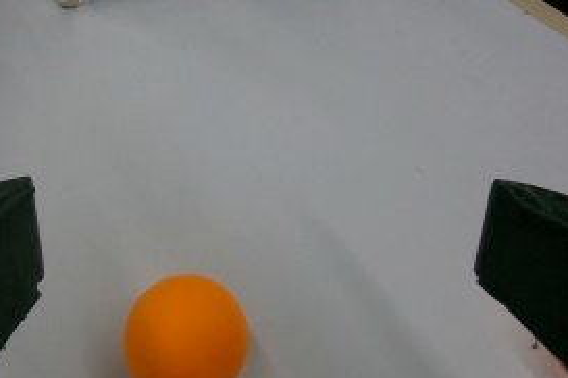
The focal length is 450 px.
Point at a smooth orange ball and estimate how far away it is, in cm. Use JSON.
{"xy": [188, 325], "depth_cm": 13.4}
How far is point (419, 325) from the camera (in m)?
0.185
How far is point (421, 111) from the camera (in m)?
0.272
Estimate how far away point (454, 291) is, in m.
0.198
